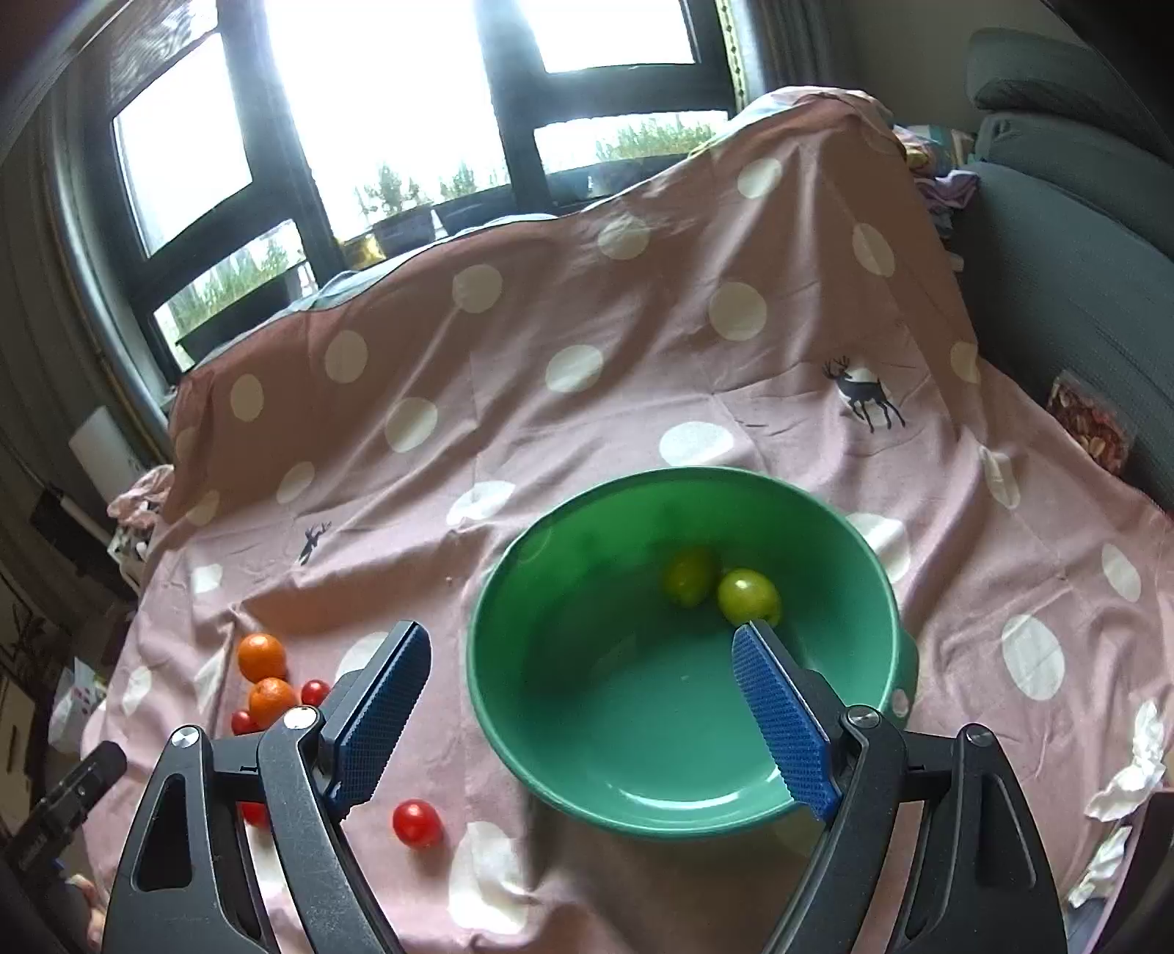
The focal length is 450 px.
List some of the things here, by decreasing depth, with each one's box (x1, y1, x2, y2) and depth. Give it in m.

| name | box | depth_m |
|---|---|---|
| green lime | [662, 546, 719, 608] | 0.273 |
| red cherry tomato | [300, 679, 330, 707] | 0.266 |
| red cherry tomato | [230, 710, 260, 735] | 0.251 |
| green lime | [717, 568, 782, 626] | 0.247 |
| green plastic basin | [467, 467, 917, 837] | 0.244 |
| red cherry tomato | [392, 799, 443, 850] | 0.189 |

